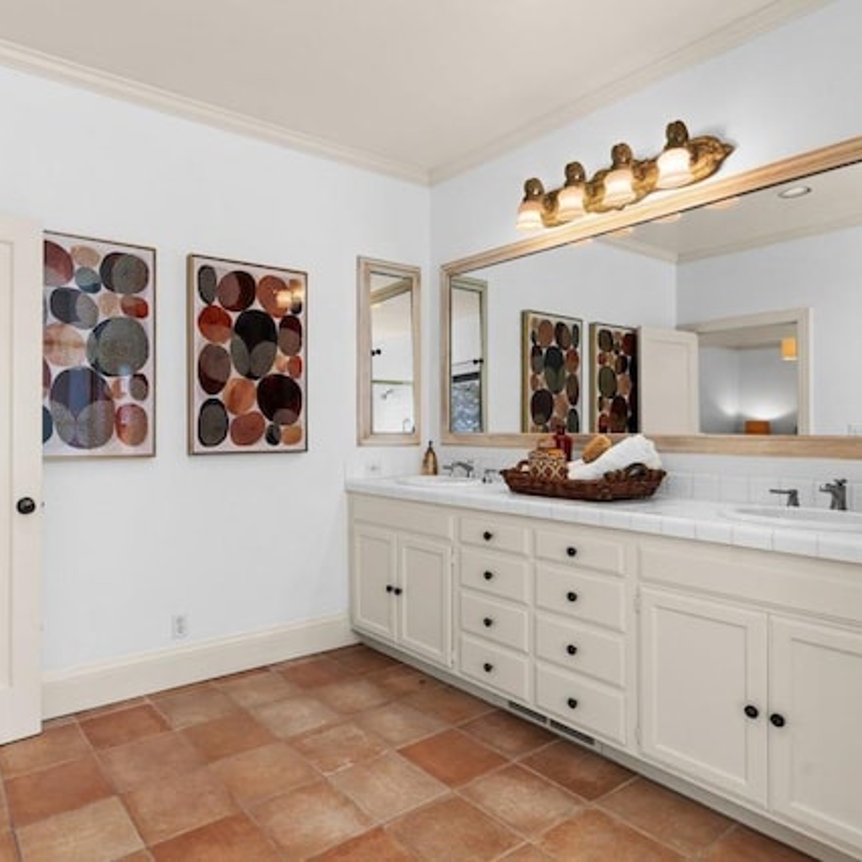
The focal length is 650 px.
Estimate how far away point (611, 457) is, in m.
2.49
